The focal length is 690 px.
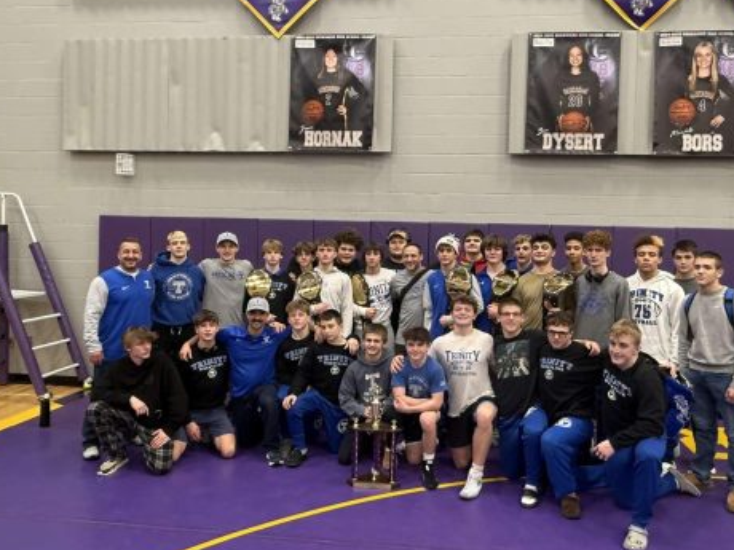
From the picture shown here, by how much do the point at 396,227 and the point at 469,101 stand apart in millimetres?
1560

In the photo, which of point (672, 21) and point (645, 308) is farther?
point (672, 21)

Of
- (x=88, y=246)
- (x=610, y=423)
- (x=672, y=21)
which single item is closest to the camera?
(x=610, y=423)

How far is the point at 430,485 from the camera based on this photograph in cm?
479

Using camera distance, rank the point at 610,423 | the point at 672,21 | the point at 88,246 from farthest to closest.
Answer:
1. the point at 88,246
2. the point at 672,21
3. the point at 610,423

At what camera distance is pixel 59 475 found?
5106 millimetres

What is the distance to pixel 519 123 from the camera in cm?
705

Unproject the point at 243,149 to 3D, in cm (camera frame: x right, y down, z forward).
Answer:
(-135, -139, 761)

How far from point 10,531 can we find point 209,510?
1117mm

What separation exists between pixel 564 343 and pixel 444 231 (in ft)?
9.09

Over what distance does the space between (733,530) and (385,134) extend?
4.89 meters

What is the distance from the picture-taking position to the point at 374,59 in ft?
23.9

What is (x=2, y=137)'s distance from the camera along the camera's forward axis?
8.19 metres

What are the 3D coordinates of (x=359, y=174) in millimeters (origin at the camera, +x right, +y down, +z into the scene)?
(-74, -1096, 7455)

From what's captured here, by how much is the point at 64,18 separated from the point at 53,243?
258 centimetres

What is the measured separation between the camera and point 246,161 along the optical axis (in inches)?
303

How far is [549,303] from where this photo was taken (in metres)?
5.19

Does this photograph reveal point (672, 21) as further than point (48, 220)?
No

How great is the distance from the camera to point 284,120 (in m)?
7.53

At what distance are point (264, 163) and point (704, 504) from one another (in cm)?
540

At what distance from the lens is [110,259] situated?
7.83m

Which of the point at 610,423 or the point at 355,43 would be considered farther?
the point at 355,43

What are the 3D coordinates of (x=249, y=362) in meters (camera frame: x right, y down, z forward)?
(-0.96, 0.72, 5.71)
